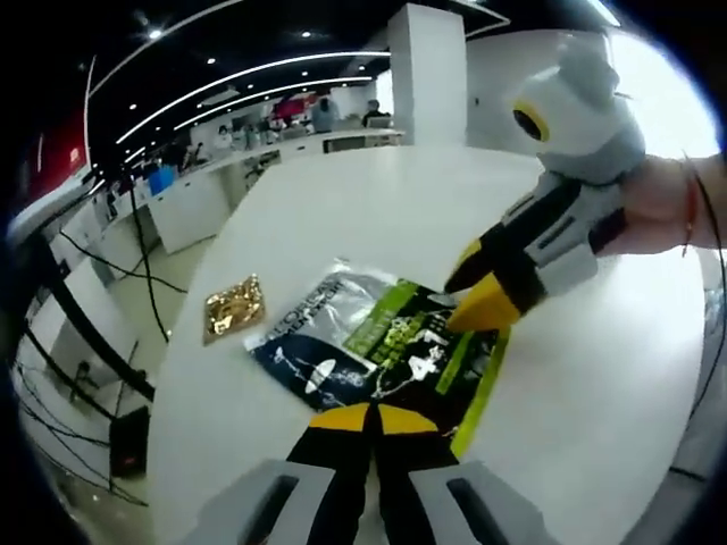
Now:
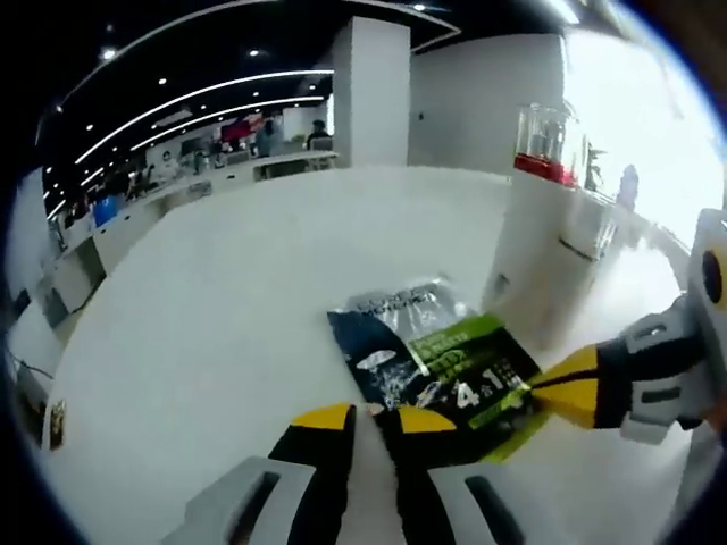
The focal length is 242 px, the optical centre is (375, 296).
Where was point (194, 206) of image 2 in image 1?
[305, 162]
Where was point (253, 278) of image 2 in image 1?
[458, 201]
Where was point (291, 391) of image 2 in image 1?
hidden
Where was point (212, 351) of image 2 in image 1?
[471, 228]
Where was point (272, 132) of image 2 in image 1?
[327, 109]
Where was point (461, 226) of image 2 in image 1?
hidden
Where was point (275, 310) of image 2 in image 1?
[492, 216]
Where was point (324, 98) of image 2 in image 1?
[372, 78]
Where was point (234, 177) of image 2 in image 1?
[304, 148]
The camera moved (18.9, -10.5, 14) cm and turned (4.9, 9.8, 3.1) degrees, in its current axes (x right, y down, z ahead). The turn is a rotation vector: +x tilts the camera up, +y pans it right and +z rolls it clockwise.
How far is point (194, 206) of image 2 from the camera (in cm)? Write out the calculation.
In image 1: (305, 162)
Lens distortion: too large to triangulate
Depth by eye ≈ 58.1 cm
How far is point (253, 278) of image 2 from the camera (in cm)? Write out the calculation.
In image 1: (458, 201)
Lens distortion: too large to triangulate
Depth by eye ≈ 22.8 cm
